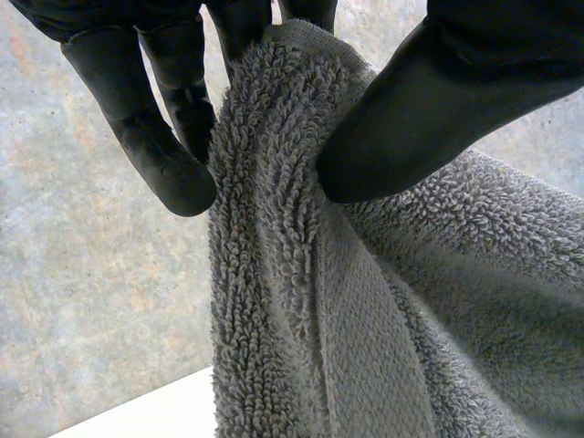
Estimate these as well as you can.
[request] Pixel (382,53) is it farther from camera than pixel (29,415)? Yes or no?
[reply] Yes.
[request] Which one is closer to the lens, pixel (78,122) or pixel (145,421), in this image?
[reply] Pixel (145,421).
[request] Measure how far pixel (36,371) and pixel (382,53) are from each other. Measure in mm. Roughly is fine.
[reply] 832 mm.
